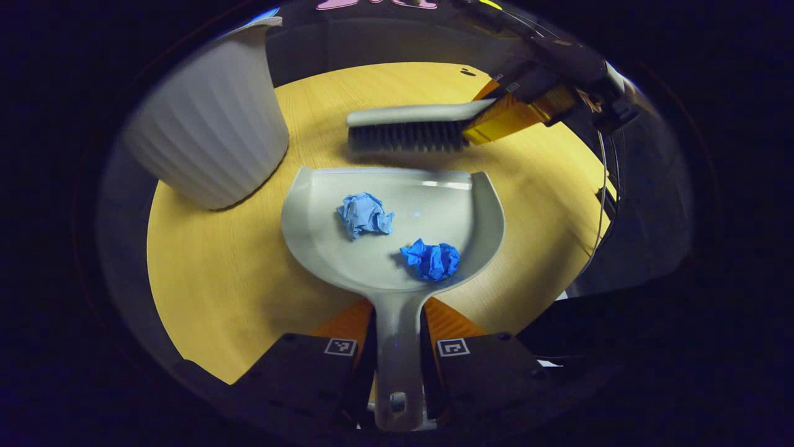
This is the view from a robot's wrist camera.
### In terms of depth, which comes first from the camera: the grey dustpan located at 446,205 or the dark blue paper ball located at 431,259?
dark blue paper ball

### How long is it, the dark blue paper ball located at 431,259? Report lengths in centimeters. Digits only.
4.2

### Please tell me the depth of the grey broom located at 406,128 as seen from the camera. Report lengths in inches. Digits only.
6.1

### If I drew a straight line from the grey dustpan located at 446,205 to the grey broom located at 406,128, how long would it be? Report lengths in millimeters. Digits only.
86

